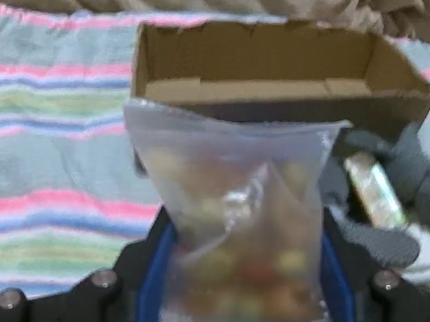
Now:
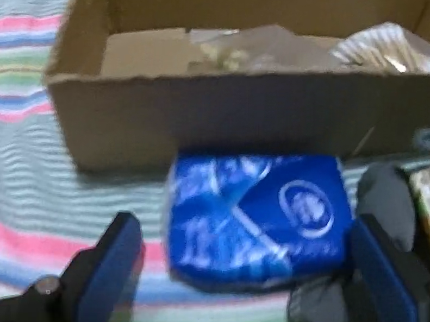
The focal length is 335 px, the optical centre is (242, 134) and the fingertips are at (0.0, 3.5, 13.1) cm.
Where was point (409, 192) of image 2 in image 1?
[343, 170]
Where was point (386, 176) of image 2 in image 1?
[329, 163]
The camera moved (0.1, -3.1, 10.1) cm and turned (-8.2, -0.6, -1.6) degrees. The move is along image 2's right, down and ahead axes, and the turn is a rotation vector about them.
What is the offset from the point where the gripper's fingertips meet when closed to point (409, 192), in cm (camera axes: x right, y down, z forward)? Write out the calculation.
Same point in image 1: (343, 170)
Lens distortion: large, but it has little effect on this depth
Corrected for the turn = (343, 170) rotated by (8.2, 0.6, 1.6) degrees = (346, 125)
Parallax in y = 125 − 192 = -67 px
Pixels from centre = 125 − 134 = -9 px
Depth = (focal length × move down − pixels from centre × move ahead) / parallax = (335 × (-3.1) − (-9) × 10.1) / (-67) = (-1038.5 − (-90.9)) / (-67) = -947.6 / (-67) = 14.1 cm
Right of the camera ≈ 7.7 cm
Down from the camera ≈ 2.8 cm
From the fingertips = (right, down, depth) − fingertips = (7.7, 2.8, 14.1) − (0.0, 3.5, 13.1) = (7.7, -0.7, 1.0) cm
Would closing now pinch that exact spot? no
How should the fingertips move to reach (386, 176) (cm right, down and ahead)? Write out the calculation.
Same point in image 1: (329, 163)
Lens distortion: large, but it has little effect on this depth
Corrected for the turn = (329, 163) rotated by (8.2, 0.6, 1.6) degrees = (332, 117)
Parallax in y = 117 − 176 = -59 px
Pixels from centre = 117 − 134 = -17 px
Depth = (focal length × move down − pixels from centre × move ahead) / parallax = (335 × (-3.1) − (-17) × 10.1) / (-59) = (-1038.5 − (-171.7)) / (-59) = -866.8 / (-59) = 14.7 cm
Right of the camera ≈ 6.8 cm
Down from the camera ≈ 2.0 cm
From the fingertips = (right, down, depth) − fingertips = (6.8, 2.0, 14.7) − (0.0, 3.5, 13.1) = (6.8, -1.5, 1.6) cm
Would closing now pinch that exact spot? no
